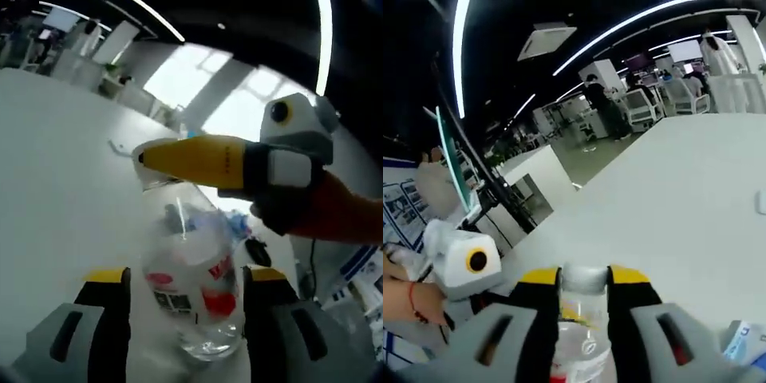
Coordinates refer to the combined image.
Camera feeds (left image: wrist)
Point <290, 135> sits 13 cm from the camera.
The distance between the lens and point <155, 136> is 69 cm.
Point <307, 149> sits 12 cm from the camera.
In the depth comparison of point <186, 168> and point <75, 279>, the closer one is point <186, 168>.
From the lens, point <198, 72> is about 294 cm away.
The depth of point <240, 164> is 8 cm.
Measured point to point, point <240, 164> and point <75, 279> are 15 cm apart.
